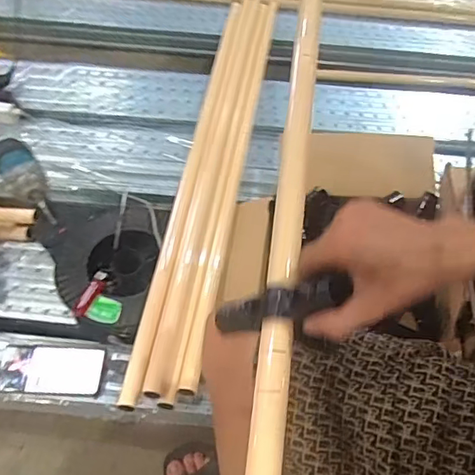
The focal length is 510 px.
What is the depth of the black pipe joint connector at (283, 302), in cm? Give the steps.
Endpoints: (216, 326), (352, 283)
Real size ≈ 12.0 cm
Size in pixels = sqrt((352 - 216)^2 + (326 - 283)^2) = 143 px
Distance = focal length * real size / size in pixels = 510 * 12.0 / 143 = 42.8 cm
